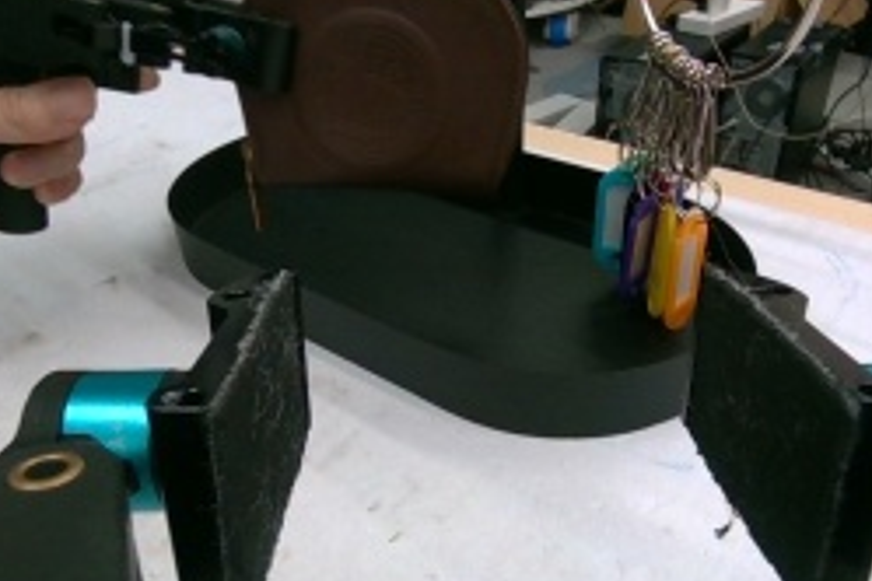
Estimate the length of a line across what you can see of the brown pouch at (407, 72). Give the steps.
True size ≈ 8.4 cm
Edge pixels: (294, 65), (524, 81)
Apparent size = √((524 - 294)² + (81 - 65)²) = 231 px
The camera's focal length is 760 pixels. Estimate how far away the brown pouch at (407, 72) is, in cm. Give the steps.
Depth = focal length · true size / apparent size = 760 · 8.4 / 231 = 27.6 cm
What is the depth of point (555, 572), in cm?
22.7
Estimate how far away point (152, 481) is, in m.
0.083
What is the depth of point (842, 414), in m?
0.077
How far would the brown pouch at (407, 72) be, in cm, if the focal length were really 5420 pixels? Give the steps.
Depth = focal length · true size / apparent size = 5420 · 8.4 / 231 = 197.1 cm
